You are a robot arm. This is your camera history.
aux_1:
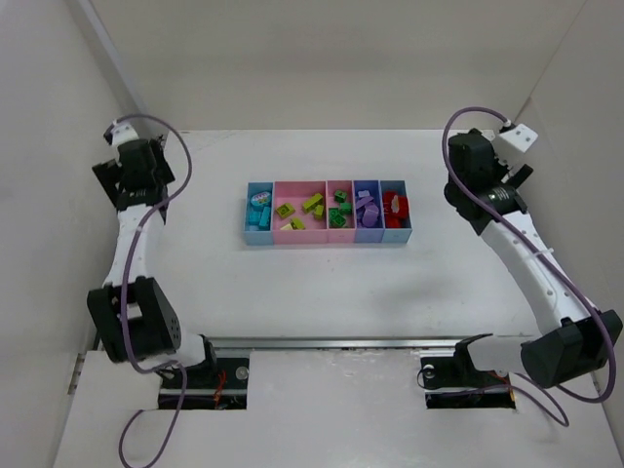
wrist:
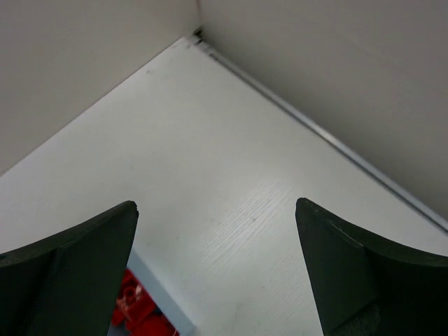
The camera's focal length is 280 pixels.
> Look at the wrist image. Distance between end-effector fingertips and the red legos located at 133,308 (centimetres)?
Estimated at 24.7 cm.
